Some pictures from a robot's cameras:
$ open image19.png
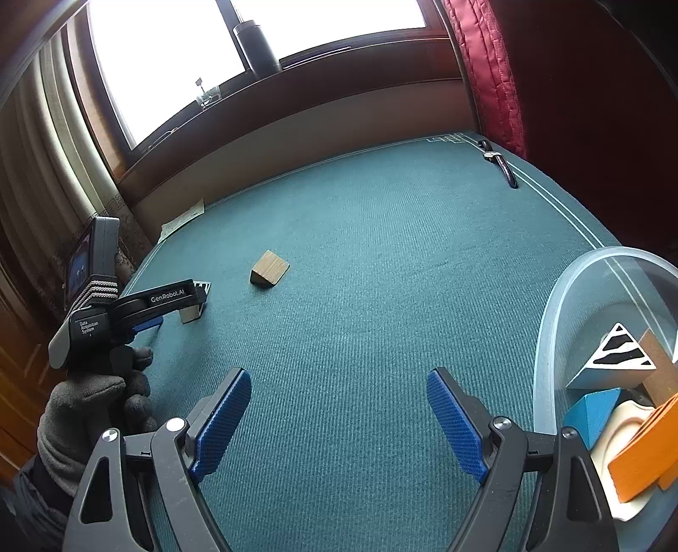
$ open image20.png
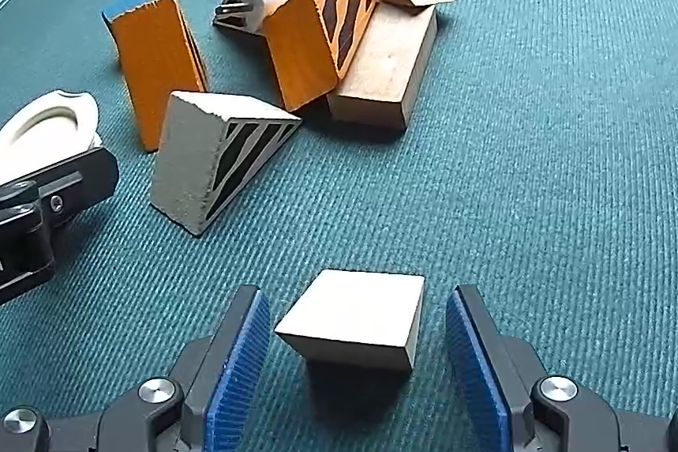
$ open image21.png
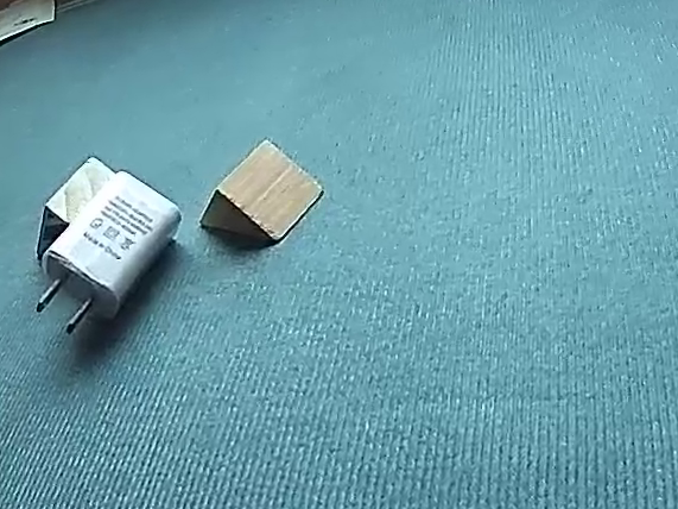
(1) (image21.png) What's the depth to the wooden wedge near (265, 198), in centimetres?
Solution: Roughly 24.5 cm.
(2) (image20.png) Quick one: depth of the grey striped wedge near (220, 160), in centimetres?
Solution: About 14.9 cm from the camera.
